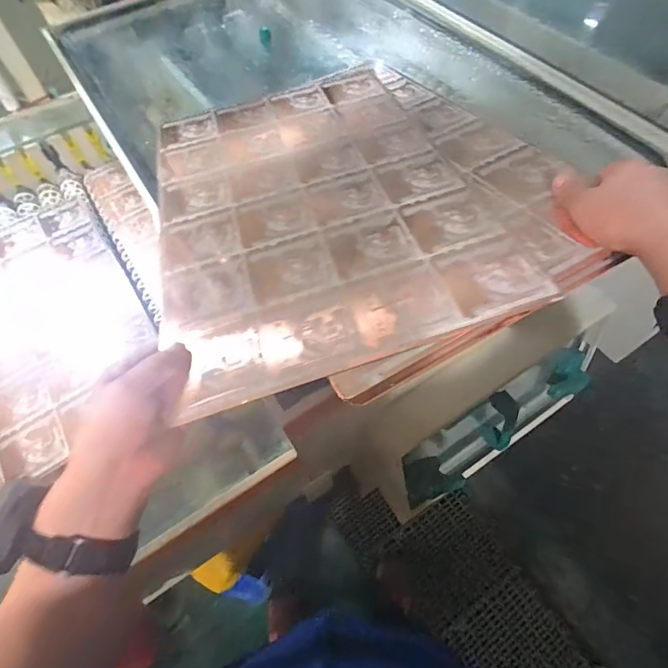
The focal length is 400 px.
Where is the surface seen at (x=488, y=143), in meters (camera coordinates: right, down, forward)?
(0.181, -0.223, 0.472)

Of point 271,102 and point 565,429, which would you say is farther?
point 565,429

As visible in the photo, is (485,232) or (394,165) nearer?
(485,232)

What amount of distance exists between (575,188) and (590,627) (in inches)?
51.75

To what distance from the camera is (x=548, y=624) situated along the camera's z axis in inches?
44.92

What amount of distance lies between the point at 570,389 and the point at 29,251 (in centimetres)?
95.8

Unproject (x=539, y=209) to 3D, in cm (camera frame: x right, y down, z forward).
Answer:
(20.4, -12.3, 40.0)

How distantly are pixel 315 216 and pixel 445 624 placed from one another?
1.244 metres

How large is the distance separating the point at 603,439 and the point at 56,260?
1531 millimetres

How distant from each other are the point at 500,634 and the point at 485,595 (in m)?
0.097

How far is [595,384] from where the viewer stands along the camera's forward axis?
1334 millimetres

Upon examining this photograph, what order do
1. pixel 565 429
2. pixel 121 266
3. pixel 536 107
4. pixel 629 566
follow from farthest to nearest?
1. pixel 565 429
2. pixel 629 566
3. pixel 121 266
4. pixel 536 107

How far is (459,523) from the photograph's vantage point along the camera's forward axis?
127.4 cm

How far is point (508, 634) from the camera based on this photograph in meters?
1.146

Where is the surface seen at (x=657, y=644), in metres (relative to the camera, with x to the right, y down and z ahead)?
(0.789, 0.757, 0.981)

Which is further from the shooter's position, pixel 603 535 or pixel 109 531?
pixel 603 535

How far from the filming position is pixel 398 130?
1.703 ft

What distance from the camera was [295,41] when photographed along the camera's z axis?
0.718 m

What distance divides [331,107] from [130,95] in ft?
1.746

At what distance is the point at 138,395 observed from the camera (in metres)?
0.317

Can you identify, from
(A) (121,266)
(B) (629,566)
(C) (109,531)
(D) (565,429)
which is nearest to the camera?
(C) (109,531)

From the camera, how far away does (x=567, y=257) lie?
1.176 ft

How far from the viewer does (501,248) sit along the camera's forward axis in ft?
1.237
